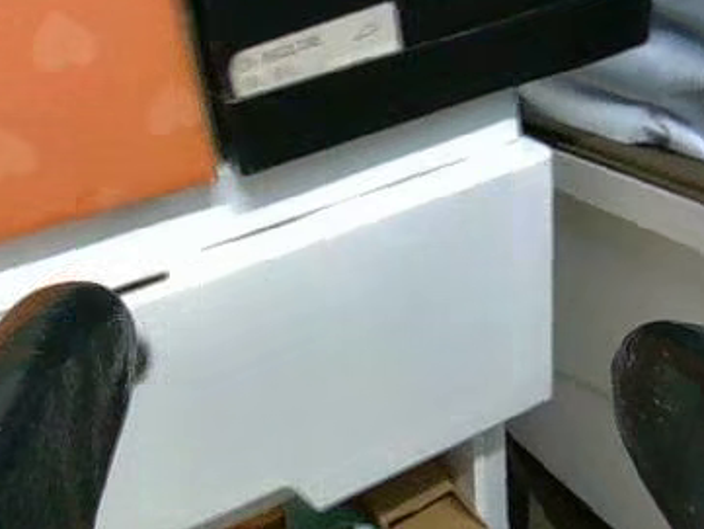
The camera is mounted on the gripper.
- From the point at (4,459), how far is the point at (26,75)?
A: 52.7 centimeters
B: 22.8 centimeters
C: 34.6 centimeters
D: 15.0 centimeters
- B
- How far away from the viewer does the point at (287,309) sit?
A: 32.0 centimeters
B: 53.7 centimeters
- A
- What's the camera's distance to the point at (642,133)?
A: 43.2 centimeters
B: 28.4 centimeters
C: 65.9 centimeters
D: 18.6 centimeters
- A
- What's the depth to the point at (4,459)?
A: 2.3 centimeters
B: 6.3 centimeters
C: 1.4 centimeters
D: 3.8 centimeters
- B
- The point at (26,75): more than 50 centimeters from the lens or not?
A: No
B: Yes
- A
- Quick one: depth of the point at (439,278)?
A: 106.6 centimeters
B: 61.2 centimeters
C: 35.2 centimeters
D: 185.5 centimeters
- C
